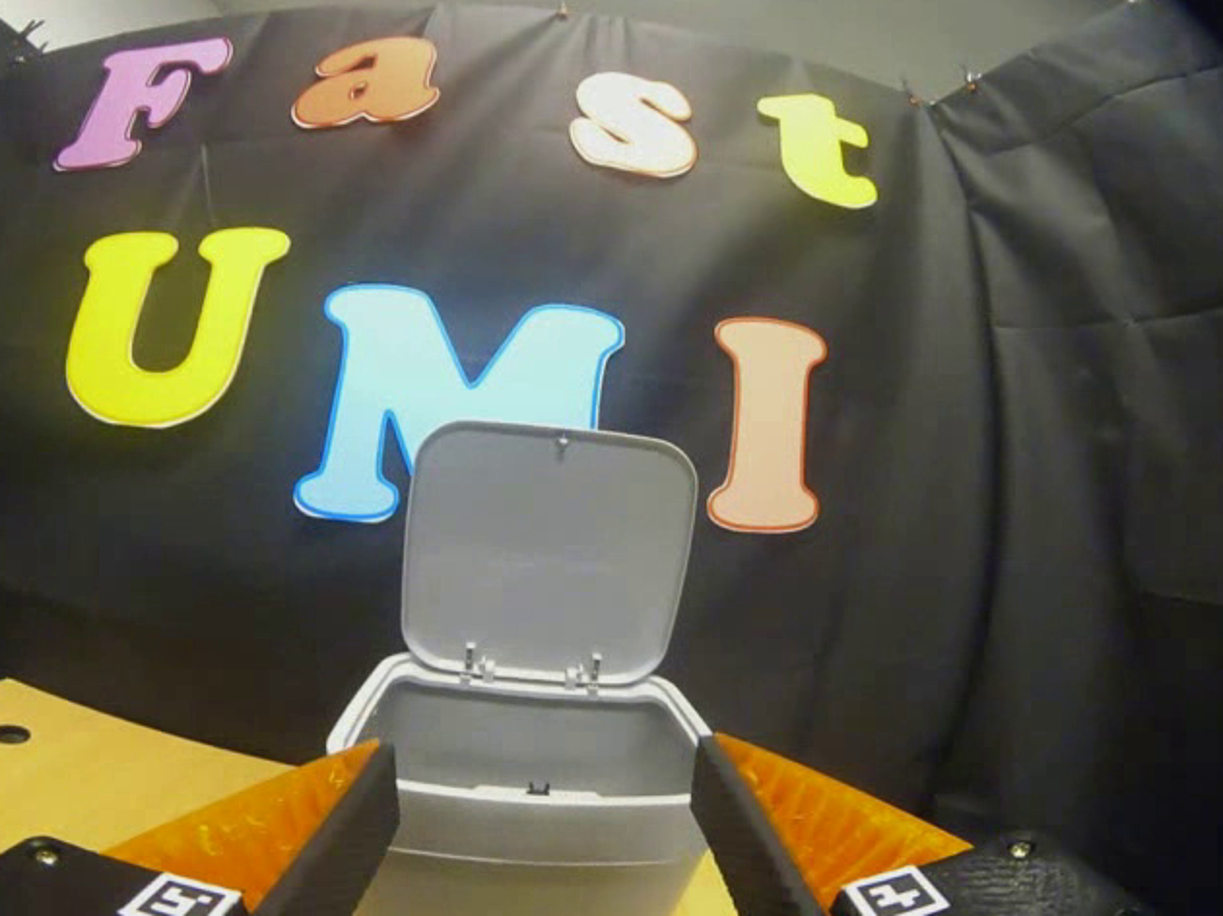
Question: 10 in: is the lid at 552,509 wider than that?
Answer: no

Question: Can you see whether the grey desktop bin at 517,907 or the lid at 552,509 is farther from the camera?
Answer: lid

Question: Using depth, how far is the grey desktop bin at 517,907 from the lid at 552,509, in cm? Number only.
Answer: 27.6

